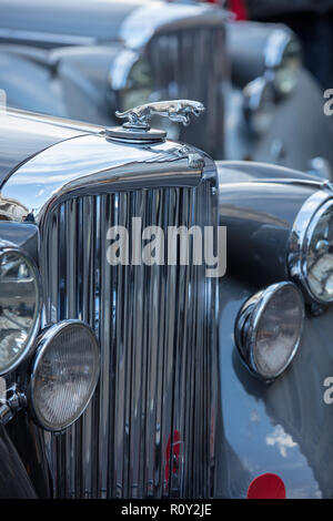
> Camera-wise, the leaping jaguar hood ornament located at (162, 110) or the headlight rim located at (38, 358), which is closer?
headlight rim
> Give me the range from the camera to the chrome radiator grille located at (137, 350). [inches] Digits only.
73.0
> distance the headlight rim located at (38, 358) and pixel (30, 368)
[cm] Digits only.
1.9
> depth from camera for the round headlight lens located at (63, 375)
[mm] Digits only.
1695
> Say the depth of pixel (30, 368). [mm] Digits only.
1647
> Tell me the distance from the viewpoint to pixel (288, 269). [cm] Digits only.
208.7
